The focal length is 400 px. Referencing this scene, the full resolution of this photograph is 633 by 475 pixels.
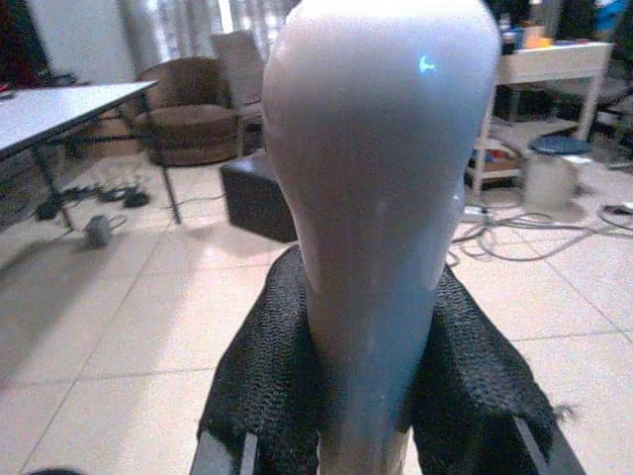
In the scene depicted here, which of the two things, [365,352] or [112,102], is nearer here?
[365,352]

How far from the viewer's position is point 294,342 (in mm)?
60

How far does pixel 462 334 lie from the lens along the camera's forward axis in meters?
0.06

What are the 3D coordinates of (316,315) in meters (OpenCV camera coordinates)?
(0.000, 0.011, 0.060)

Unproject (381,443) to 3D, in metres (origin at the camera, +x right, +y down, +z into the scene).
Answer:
(0.011, 0.035, 0.069)

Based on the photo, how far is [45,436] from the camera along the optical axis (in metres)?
0.93

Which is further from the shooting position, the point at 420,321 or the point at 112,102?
the point at 112,102

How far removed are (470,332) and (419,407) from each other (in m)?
0.01

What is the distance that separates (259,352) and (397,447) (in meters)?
0.04

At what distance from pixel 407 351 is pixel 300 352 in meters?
0.02

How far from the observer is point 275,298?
71mm

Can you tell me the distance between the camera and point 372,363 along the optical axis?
0.192 feet

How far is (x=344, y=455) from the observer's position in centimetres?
7.3

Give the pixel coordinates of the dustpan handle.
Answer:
(381, 178)

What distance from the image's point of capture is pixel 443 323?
0.06 m

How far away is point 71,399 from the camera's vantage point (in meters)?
1.01

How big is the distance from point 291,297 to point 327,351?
0.040 feet
